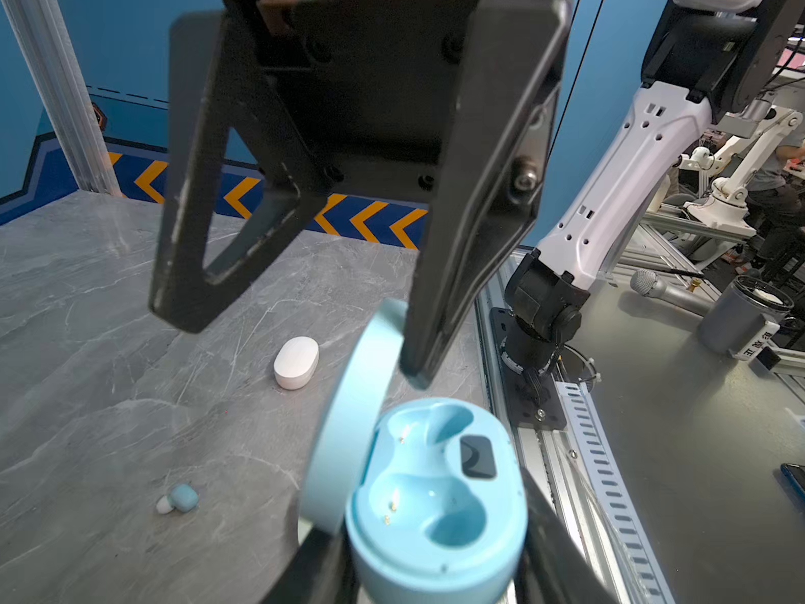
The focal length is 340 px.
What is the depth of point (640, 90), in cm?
34.4
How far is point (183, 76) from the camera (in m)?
0.091
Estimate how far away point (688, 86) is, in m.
0.316
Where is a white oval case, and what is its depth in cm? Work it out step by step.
Pixel: (296, 362)
Opposite edges: (278, 354), (314, 372)
Apparent size = sqrt((314 - 278)^2 + (372 - 354)^2) = 40 px
Actual size: about 4.6 cm
Distance = focal length * actual size / apparent size = 340 * 4.6 / 40 = 39.1 cm
